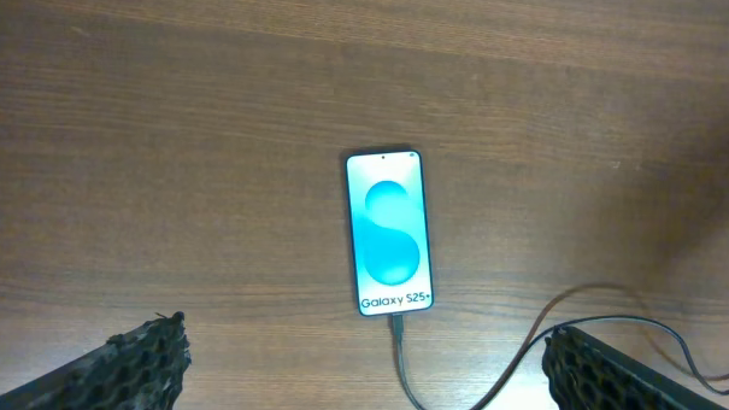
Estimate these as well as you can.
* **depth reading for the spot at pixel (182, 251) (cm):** 37.1
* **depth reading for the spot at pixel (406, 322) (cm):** 39.4
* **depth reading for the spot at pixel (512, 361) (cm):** 40.6
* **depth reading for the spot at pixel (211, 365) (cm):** 37.3
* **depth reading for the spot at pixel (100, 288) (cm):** 36.3
